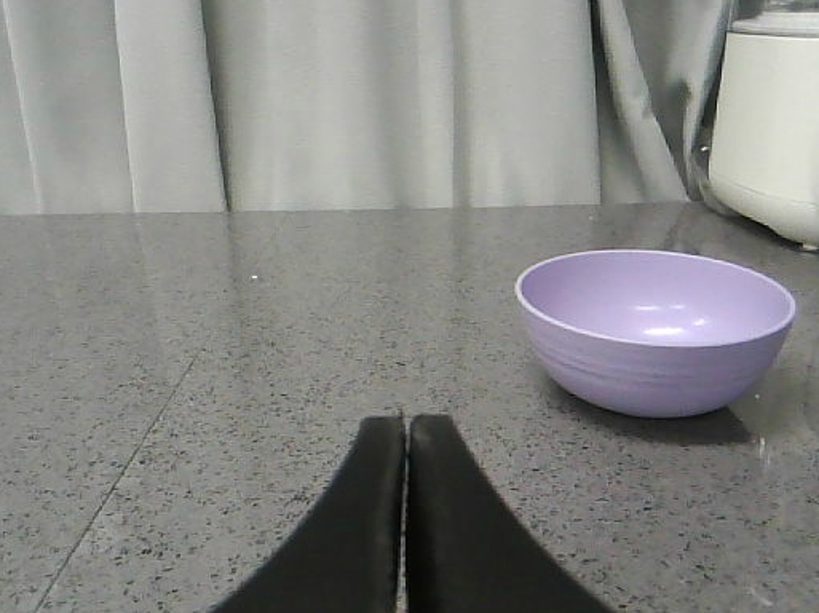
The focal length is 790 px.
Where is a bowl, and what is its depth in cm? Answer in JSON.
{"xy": [628, 300], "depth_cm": 46.3}
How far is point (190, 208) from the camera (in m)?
0.802
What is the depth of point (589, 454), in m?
0.363
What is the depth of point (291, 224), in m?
0.748
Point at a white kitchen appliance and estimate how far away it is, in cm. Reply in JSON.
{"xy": [816, 141], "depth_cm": 57.8}
